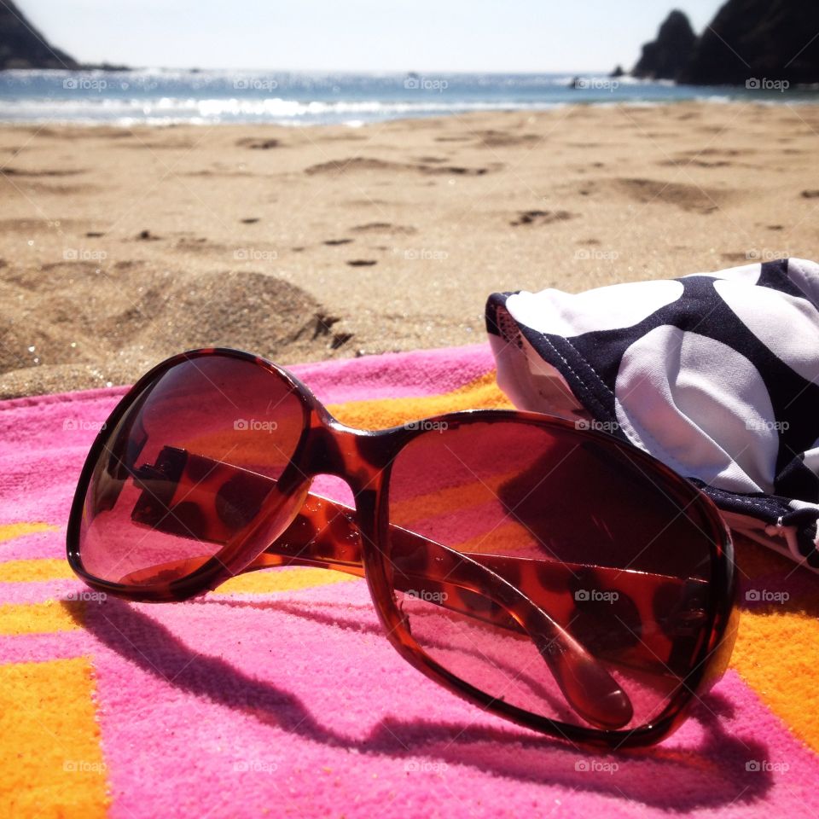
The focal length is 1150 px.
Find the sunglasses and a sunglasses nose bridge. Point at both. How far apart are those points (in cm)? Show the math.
Sunglasses: at (431, 538), depth ~ 23.7 cm
Sunglasses nose bridge: at (345, 455), depth ~ 23.2 cm
Gap in the image plane ~ 2.5 cm
Depth gap = 23.7 - 23.2 = 0.5 cm
Total distance = sqrt(gap in the image plane**2 + depth gap**2) = sqrt(2.5**2 + 0.5**2) = 2.5 cm
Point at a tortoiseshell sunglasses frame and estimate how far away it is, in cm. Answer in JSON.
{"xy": [374, 532], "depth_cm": 23.0}
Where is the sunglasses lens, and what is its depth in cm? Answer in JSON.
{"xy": [551, 569], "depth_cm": 22.7}
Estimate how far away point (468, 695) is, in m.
0.214
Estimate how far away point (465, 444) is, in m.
0.233
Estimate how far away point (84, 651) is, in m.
0.221
